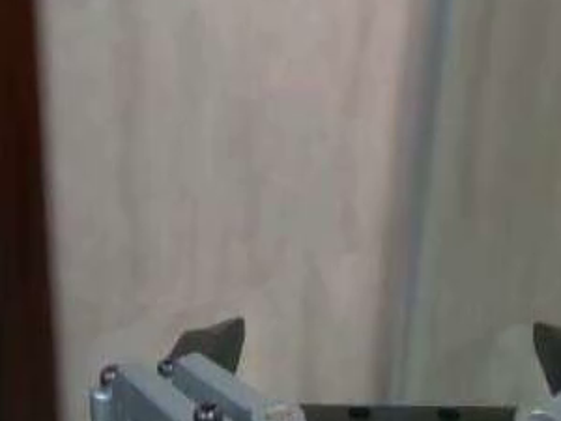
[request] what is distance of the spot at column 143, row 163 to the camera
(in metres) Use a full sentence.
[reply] The image puts the spot at column 143, row 163 at a depth of 0.732 meters.
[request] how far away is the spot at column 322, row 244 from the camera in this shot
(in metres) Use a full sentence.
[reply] In camera coordinates, the spot at column 322, row 244 has a depth of 0.898 meters.
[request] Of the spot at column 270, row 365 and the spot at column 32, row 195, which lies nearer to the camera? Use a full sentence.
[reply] For the spot at column 270, row 365 versus the spot at column 32, row 195, closer to the camera is the spot at column 32, row 195.
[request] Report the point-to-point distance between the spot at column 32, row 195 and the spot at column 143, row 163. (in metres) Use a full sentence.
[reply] The distance separating the spot at column 32, row 195 and the spot at column 143, row 163 is roughly 0.116 meters.
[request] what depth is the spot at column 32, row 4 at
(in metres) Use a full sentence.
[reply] The depth of the spot at column 32, row 4 is 0.633 meters.
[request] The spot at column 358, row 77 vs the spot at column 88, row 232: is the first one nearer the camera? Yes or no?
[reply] no
